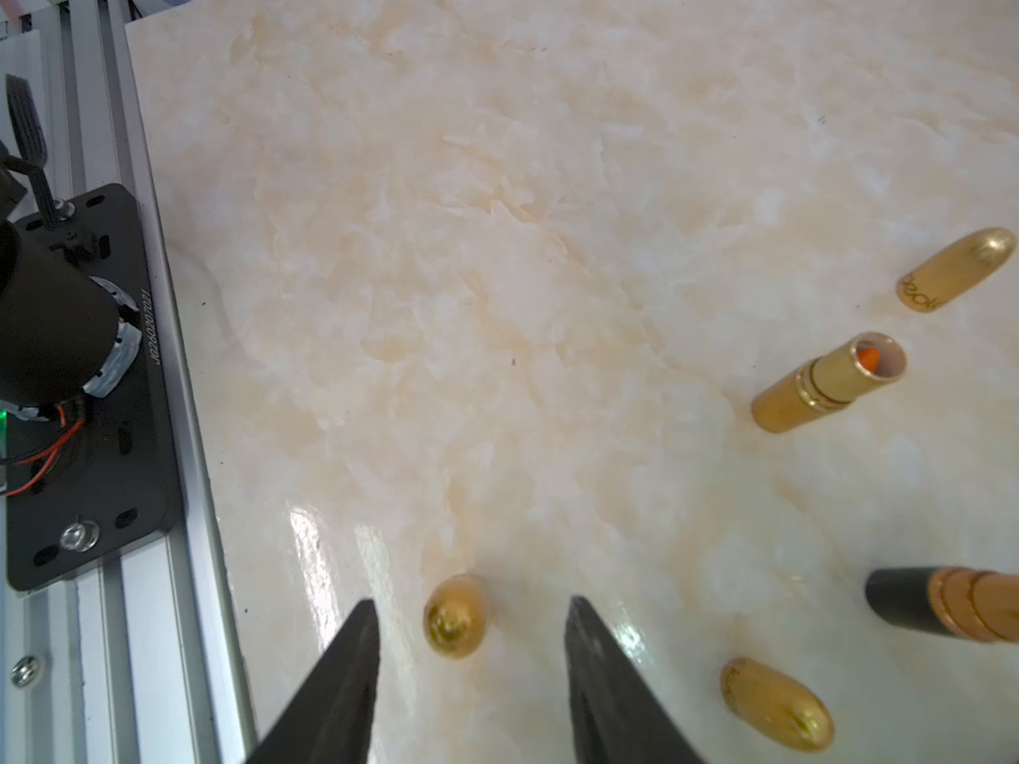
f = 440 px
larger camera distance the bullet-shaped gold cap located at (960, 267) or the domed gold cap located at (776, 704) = bullet-shaped gold cap
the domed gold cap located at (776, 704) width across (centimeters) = 1.9
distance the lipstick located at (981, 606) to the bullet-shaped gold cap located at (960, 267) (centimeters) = 13.3
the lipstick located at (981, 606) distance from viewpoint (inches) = 5.0
